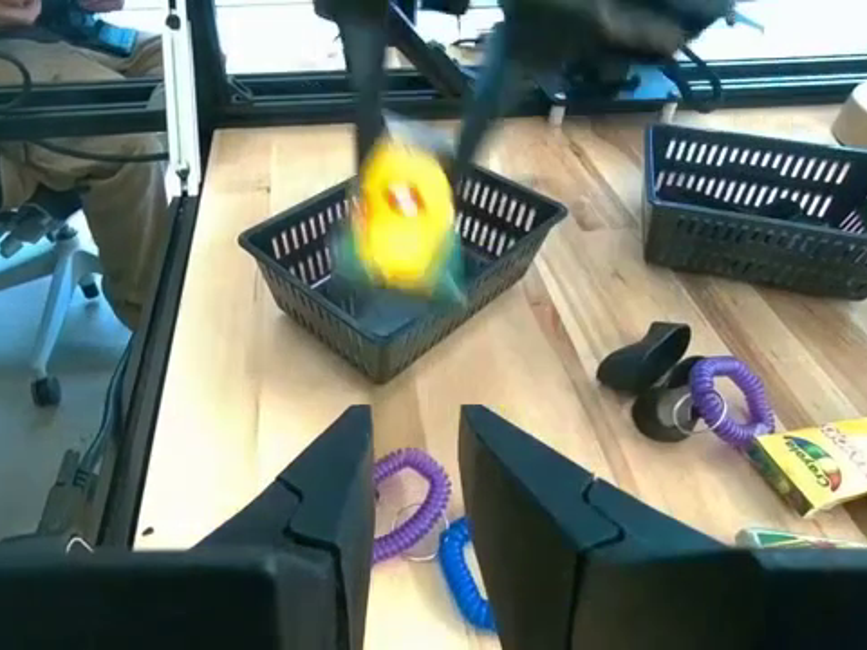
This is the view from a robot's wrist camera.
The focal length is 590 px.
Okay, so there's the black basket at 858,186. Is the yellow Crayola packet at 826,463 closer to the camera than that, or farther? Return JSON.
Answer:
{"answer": "closer"}
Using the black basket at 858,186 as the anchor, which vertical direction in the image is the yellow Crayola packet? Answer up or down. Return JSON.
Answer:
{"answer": "down"}
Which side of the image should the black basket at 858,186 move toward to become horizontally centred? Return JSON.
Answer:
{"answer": "left"}
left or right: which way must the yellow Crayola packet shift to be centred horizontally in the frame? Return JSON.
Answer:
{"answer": "left"}
